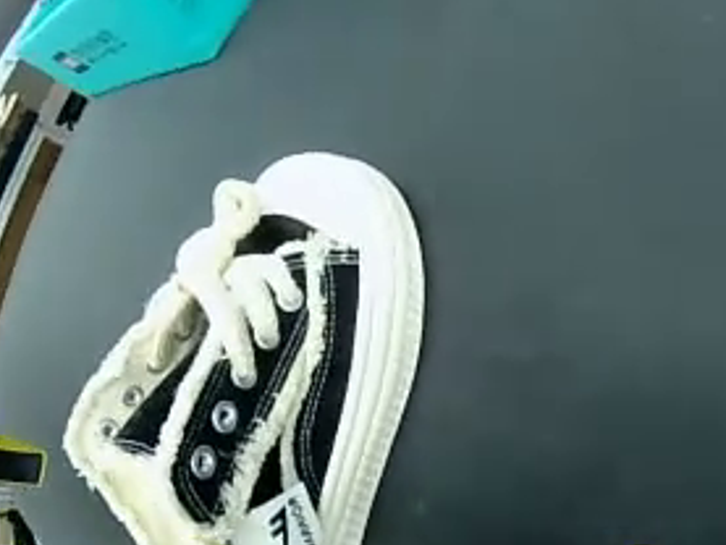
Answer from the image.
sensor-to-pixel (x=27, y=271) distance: 60.9 centimeters
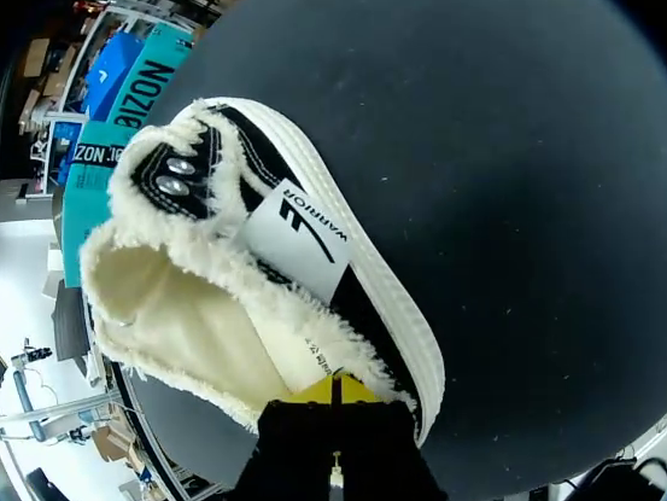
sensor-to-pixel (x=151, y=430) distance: 68.7 centimeters
